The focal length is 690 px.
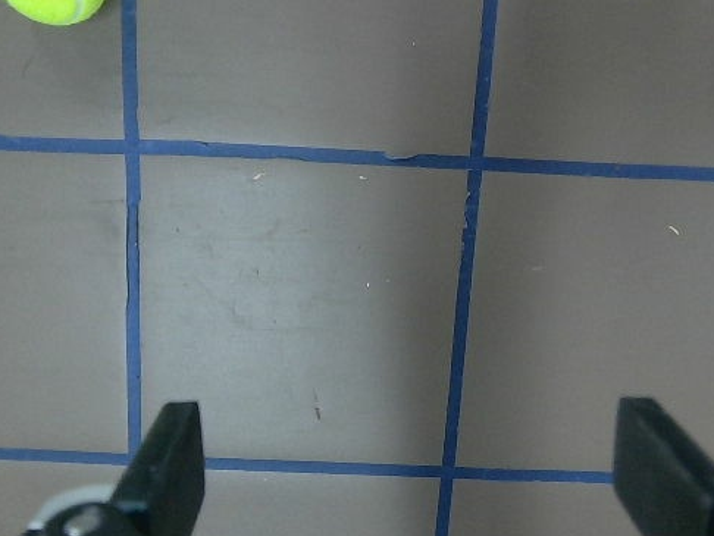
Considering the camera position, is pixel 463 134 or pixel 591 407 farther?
pixel 591 407

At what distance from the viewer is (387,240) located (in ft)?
1.609

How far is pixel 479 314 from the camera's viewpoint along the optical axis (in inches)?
19.90

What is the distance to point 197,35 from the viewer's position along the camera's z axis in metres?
0.454

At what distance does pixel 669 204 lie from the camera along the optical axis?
48.8 centimetres

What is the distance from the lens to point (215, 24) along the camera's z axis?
452mm

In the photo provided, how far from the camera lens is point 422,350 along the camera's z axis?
511 millimetres

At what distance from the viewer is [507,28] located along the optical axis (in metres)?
0.456

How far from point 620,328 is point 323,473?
249 mm

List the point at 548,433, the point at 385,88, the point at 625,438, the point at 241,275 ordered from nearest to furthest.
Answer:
the point at 625,438 → the point at 385,88 → the point at 241,275 → the point at 548,433

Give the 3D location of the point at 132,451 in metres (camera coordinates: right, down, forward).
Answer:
(-0.170, 0.139, 0.527)

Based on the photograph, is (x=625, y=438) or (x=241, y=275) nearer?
(x=625, y=438)

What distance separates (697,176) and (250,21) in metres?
0.329

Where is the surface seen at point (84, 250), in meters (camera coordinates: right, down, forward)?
(-0.193, -0.013, 0.488)

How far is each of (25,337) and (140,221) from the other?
4.85 inches

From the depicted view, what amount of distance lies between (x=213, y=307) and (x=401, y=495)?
0.207m

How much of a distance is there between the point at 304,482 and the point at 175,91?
1.003ft

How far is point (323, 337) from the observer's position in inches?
19.97

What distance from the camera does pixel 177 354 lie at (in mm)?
508

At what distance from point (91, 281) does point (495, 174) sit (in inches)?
11.71

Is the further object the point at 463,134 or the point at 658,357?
the point at 658,357

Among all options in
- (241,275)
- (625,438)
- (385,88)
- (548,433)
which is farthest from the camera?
(548,433)

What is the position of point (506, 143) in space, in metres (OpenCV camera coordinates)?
(0.104, -0.087, 0.475)
